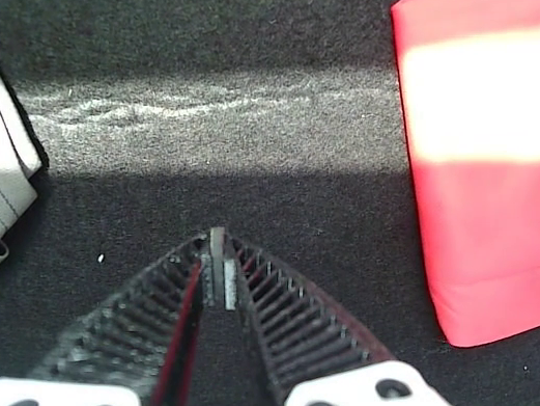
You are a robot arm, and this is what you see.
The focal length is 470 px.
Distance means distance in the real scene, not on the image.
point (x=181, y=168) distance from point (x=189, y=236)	0.03 meters
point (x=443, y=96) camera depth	0.19 meters
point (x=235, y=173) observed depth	0.20 meters
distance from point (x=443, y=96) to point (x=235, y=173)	0.09 meters
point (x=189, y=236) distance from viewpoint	0.21 meters
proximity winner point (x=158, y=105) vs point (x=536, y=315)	point (x=158, y=105)
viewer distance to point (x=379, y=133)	0.20 meters
